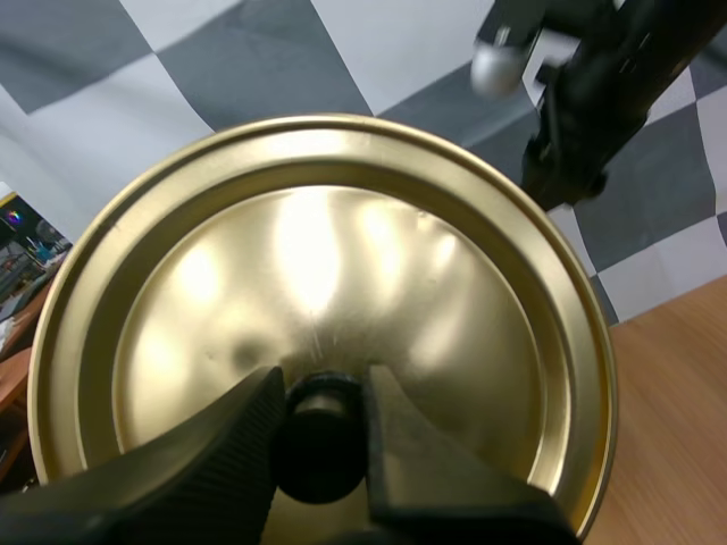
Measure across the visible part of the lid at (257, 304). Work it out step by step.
Physical size ≈ 18.0 cm
Edges: (54, 284), (608, 339)
Apparent size = sqrt((608 - 54)^2 + (339 - 284)^2) = 557 px
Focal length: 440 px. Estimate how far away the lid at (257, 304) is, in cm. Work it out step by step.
Distance = focal length * physical size / apparent size = 440 * 18.0 / 557 = 14.2 cm
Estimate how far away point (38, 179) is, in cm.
47.9
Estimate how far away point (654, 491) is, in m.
0.449
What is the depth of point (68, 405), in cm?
14.3
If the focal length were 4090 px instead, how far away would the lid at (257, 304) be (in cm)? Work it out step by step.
Distance = focal length * physical size / apparent size = 4090 * 18.0 / 557 = 132.2 cm
